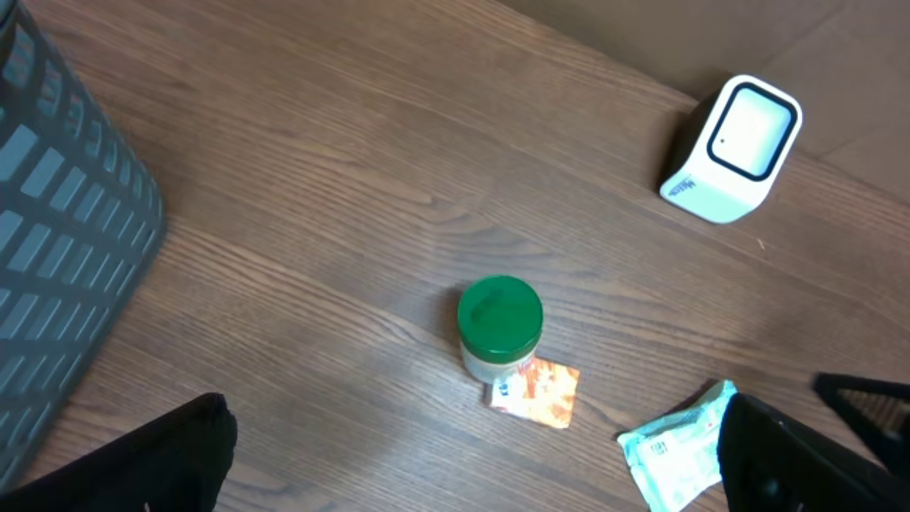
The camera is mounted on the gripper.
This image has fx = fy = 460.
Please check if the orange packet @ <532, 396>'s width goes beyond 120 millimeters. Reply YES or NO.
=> NO
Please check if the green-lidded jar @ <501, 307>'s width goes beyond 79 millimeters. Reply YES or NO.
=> NO
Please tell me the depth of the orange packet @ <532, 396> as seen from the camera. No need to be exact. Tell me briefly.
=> About 404 millimeters from the camera.
